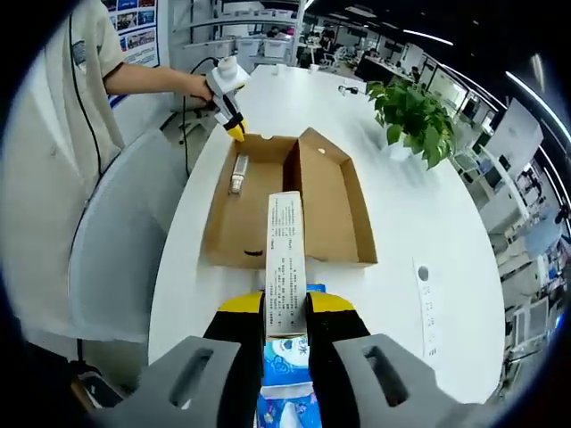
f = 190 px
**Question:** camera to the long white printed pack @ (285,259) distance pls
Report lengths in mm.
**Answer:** 126 millimeters.

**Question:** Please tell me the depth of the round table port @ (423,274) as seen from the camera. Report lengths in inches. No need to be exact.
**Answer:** Estimated at 14 inches.

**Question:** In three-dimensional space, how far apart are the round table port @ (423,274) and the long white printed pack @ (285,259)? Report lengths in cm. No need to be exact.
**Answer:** About 43 centimeters, straight-line.

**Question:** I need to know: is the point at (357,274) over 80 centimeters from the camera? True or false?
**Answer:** False

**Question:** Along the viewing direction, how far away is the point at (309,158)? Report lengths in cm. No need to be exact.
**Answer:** Around 41 centimeters.

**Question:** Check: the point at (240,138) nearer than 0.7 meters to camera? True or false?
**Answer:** True

